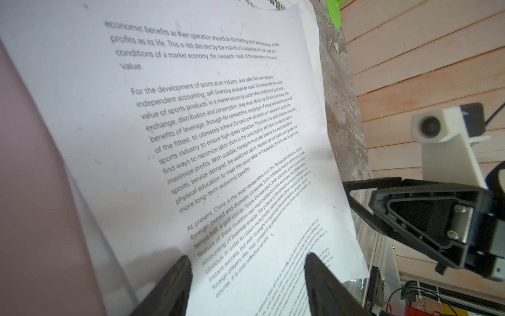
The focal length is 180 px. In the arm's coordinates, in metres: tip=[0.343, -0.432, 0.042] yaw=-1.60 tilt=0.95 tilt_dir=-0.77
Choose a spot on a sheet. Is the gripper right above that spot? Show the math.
Sheet: at (174, 94)
Spot straight below the gripper: (219, 255)
Offset right in the picture ≈ -0.036 m
Offset up in the picture ≈ 0.086 m
Picture right, in the arm's axes = (cos(yaw), sin(yaw)) = (cos(-1.60), sin(-1.60)) = (-0.029, -1.000)
Picture up, in the arm's axes = (-sin(yaw), cos(yaw)) = (1.000, -0.029)
Move = offset right × picture right + offset up × picture up = -0.036 × (-0.029, -1.000) + 0.086 × (1.000, -0.029) = (0.087, 0.034) m
Goal = tip + move = (0.343, -0.432) + (0.087, 0.034) = (0.430, -0.398) m
Length of the move = √(0.087² + 0.034²) = 0.093 m
Lined up (within 0.02 m)? 0.093 ≥ 0.02, so no
